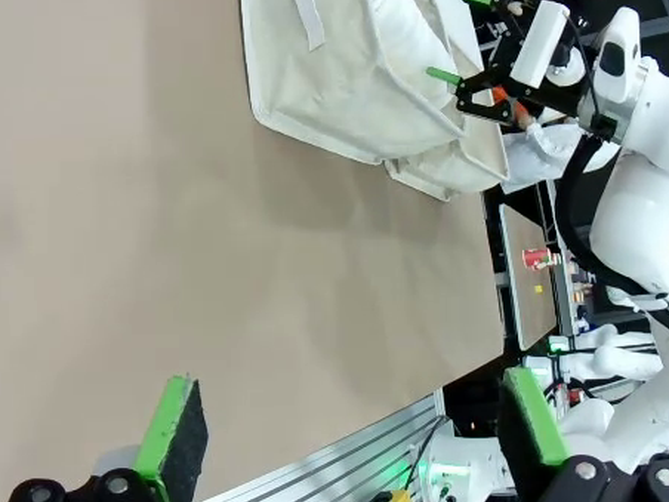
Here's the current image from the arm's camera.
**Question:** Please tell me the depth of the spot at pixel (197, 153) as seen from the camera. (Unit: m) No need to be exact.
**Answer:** Roughly 0.41 meters.

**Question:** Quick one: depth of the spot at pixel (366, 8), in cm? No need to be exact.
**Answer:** Roughly 43 centimeters.

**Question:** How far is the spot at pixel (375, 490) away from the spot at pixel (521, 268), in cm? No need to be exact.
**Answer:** Roughly 151 centimeters.

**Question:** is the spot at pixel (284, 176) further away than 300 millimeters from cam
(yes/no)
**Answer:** Yes.

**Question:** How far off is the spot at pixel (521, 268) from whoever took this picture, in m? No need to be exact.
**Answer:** Roughly 2.14 meters.

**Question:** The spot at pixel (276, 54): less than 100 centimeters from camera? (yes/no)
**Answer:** Yes.

